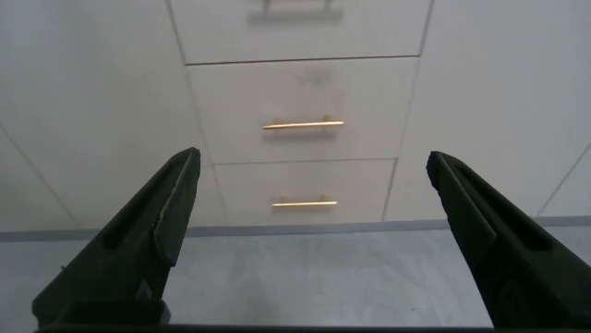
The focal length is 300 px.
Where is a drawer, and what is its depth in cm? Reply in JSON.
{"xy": [233, 30], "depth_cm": 50.0}
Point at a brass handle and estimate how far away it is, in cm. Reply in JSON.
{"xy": [283, 203], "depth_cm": 77.9}
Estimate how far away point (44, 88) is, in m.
0.56
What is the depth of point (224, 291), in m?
0.76
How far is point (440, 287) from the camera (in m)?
0.76
